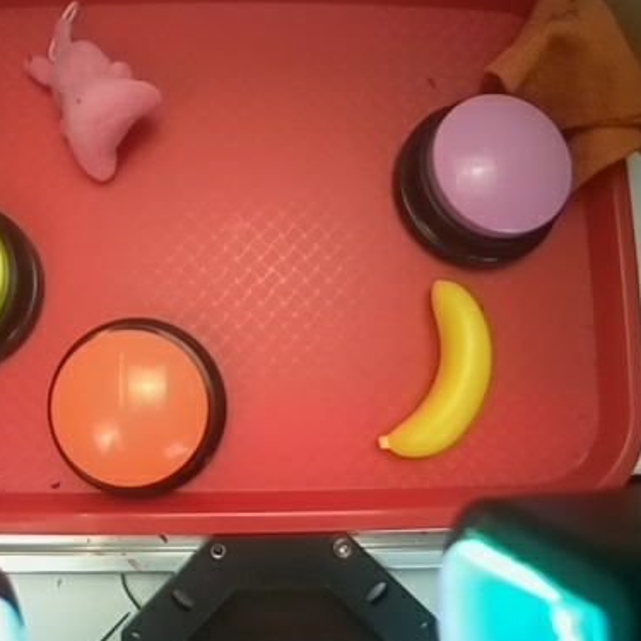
Answer true or false: the pink button at column 496, row 171 is to the left of the orange button at column 130, row 404.
Answer: false
From the camera's view, is it untrue that the orange button at column 130, row 404 is not to the right of the banana at column 452, row 375?
Answer: no
Placing a thin print of this photo face up on a lightbox and looking down, which side would the pink button at column 496, row 171 appear on: right or left?
Answer: right
